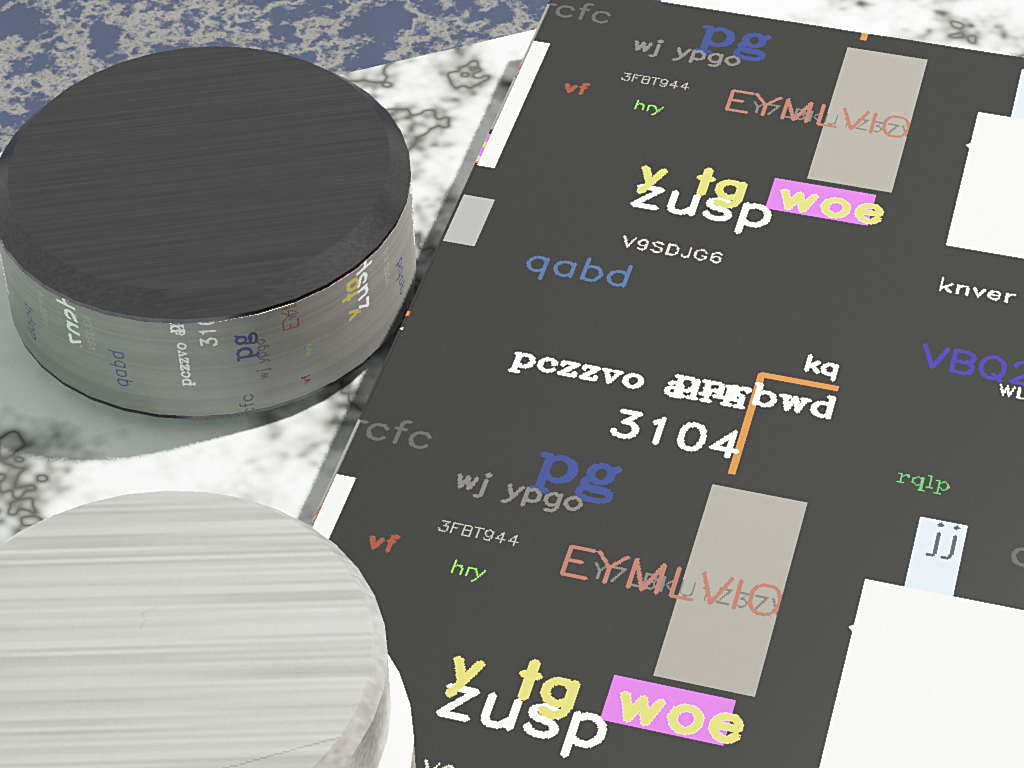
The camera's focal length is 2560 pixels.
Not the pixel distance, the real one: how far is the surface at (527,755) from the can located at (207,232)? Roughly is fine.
13 centimeters
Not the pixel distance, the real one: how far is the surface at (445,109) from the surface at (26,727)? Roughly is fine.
28 centimeters
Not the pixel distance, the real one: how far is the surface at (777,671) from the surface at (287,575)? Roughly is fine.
12 centimeters
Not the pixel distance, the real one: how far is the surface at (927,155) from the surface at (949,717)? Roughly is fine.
15 centimeters
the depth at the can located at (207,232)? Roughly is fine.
50 centimeters
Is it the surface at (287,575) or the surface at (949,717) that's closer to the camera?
The surface at (287,575)
